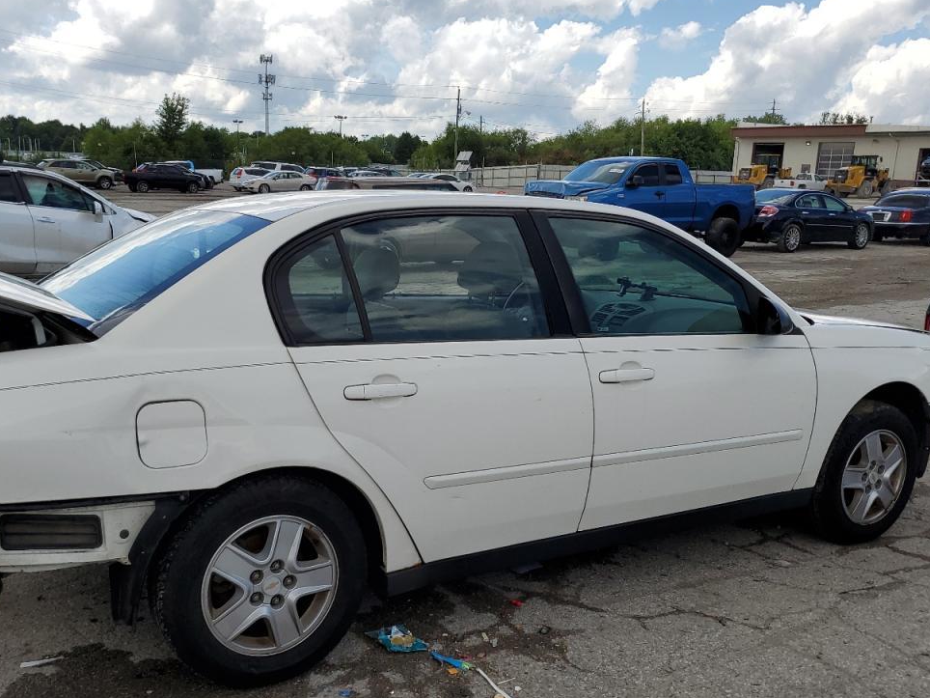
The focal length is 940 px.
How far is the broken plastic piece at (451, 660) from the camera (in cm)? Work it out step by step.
Edges: (429, 653), (472, 667)
True size ≈ 16.2 cm
Apparent size = √((472 - 429)² + (667 - 653)²) = 45 px
Distance from the camera = focal length × true size / apparent size = 940 × 16.2 / 45 = 338.4 cm
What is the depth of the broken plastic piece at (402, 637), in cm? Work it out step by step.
Edges: (366, 634), (430, 649)
True size ≈ 24.5 cm
Apparent size = √((430 - 366)² + (649 - 634)²) = 66 px
Distance from the camera = focal length × true size / apparent size = 940 × 24.5 / 66 = 348.9 cm
